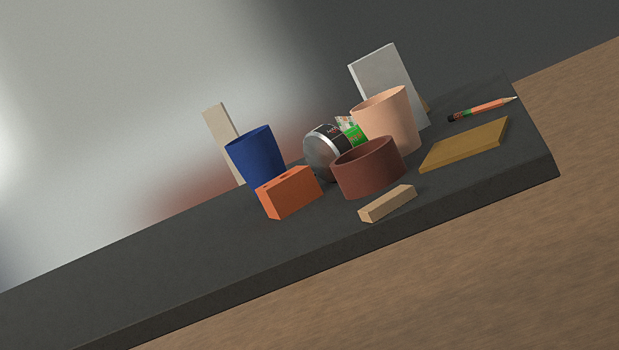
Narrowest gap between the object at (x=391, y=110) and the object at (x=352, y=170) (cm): 3 cm
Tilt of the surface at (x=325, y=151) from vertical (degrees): 0 degrees
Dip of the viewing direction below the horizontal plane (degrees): 11 degrees
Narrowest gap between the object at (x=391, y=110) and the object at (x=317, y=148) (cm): 2 cm
